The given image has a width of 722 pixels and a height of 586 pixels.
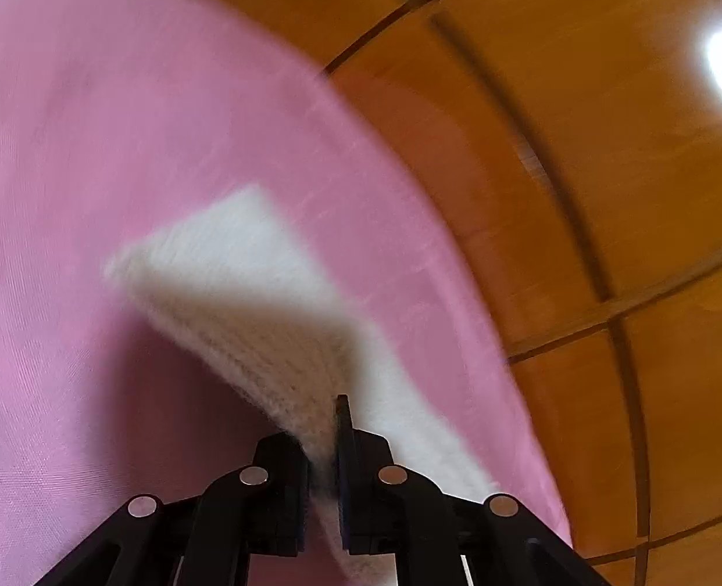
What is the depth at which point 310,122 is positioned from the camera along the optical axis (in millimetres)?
198

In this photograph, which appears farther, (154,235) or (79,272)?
(154,235)

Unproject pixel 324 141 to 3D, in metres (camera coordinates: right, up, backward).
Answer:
(-0.020, 0.090, -0.197)

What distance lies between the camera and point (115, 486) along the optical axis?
0.060 metres

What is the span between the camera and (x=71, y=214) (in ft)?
0.254

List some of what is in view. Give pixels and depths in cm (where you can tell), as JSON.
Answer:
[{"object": "white sweater", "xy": [253, 303], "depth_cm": 11.8}, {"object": "pink sheet", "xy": [3, 222]}]

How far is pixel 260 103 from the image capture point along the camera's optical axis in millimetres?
170

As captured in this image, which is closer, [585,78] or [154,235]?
[154,235]

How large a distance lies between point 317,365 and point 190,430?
4.9cm

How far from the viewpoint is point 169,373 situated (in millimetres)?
81

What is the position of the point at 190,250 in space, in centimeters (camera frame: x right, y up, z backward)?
(-5.5, 1.5, -10.8)

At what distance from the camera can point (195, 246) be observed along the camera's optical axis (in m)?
0.110

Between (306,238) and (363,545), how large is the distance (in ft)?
0.390

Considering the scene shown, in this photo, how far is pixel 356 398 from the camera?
0.415 ft

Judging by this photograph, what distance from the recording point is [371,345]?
5.74 inches

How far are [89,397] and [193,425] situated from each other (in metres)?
0.029

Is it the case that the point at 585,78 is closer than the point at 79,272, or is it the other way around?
the point at 79,272

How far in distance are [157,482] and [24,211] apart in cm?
8.1
